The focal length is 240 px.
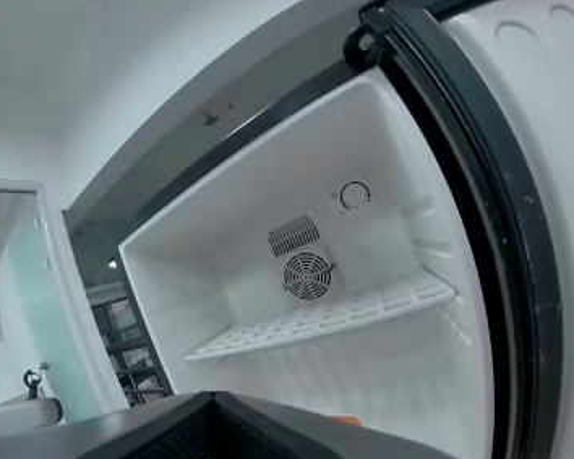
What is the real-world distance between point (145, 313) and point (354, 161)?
0.35 m

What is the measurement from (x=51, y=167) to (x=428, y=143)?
233.1cm

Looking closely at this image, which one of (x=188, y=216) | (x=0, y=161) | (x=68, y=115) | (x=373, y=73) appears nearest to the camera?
(x=373, y=73)

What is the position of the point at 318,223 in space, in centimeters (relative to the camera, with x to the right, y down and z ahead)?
(4.9, -1.0, 39.3)

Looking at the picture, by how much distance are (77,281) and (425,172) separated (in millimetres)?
1958

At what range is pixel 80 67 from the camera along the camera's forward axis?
1.25 metres

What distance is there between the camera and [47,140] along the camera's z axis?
145.5cm

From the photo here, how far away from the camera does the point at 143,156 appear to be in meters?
1.35

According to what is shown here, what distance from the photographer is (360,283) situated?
0.37m

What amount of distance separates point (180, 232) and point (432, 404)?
0.44m

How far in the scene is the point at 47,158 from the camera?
1.40m

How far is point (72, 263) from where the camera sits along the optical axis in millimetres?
1311

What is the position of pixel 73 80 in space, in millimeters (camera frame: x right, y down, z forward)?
(-1446, -1211, 1286)

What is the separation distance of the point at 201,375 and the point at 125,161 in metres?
1.45

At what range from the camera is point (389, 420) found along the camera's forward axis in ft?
1.01

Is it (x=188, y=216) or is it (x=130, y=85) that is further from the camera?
(x=130, y=85)

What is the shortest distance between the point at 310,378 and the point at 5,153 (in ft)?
7.83

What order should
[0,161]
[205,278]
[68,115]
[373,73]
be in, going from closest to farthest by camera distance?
1. [373,73]
2. [205,278]
3. [0,161]
4. [68,115]

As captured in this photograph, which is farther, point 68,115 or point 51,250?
point 68,115

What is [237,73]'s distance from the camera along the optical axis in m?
1.17

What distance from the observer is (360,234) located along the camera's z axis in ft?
1.22

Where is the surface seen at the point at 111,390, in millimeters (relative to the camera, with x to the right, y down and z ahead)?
(-1143, 1066, 1125)

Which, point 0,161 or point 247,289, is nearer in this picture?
point 247,289
